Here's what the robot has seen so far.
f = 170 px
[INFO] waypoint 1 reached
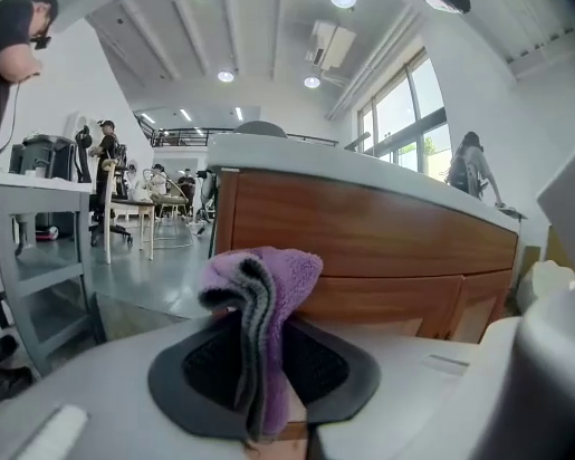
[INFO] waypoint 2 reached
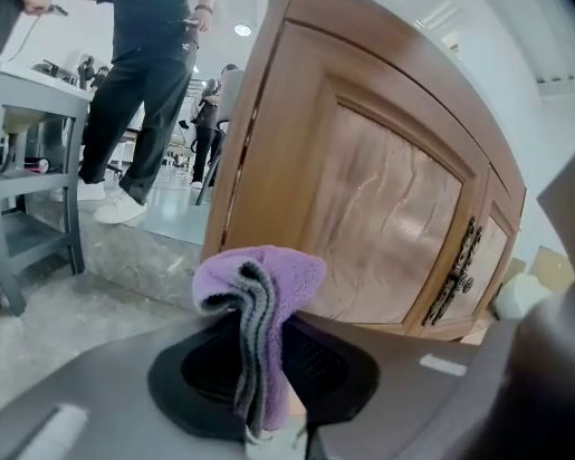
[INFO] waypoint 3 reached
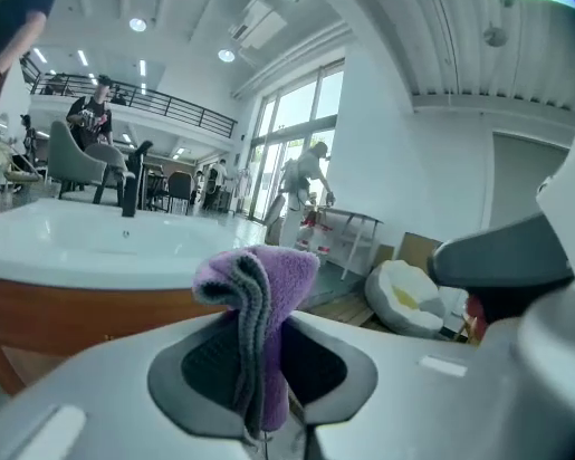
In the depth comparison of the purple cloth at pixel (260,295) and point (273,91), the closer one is the purple cloth at pixel (260,295).
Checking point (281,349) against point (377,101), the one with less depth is point (281,349).
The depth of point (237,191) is 5020 millimeters.
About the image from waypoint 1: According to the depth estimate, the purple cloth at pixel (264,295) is 81 millimeters from the camera.
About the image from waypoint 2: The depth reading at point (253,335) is 81 millimeters.
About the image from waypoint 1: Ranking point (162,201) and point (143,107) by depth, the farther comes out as point (143,107).
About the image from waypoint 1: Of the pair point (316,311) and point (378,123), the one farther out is point (378,123).
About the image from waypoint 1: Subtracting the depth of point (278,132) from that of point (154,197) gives 654 millimeters.
